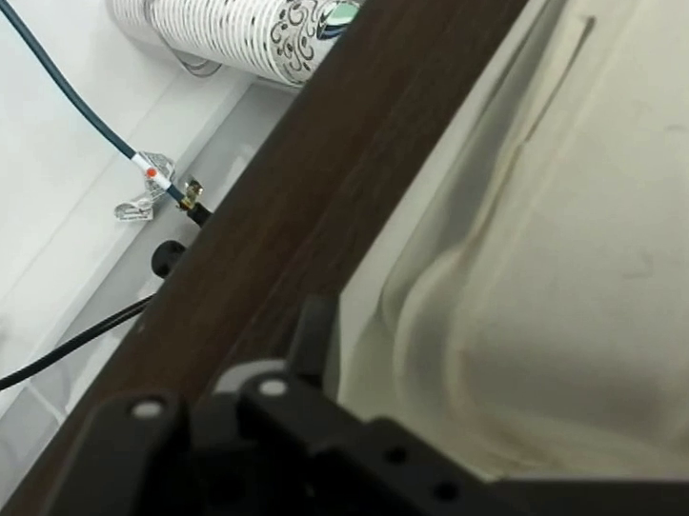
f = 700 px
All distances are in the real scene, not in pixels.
The vector from point (512, 492) to point (233, 169) has a length of 695 mm.
Point (162, 108) lies at a distance from point (658, 416) of about 803 mm.
From the viewpoint of this photo, point (162, 108) is 863 mm away.
Point (233, 169) appears at a camera distance of 762 mm.
Relative to the camera, point (566, 260) sits at a depth of 152 mm.
Point (658, 416) appears at a camera distance of 144 mm.
Point (658, 411) is at a depth of 143 mm.
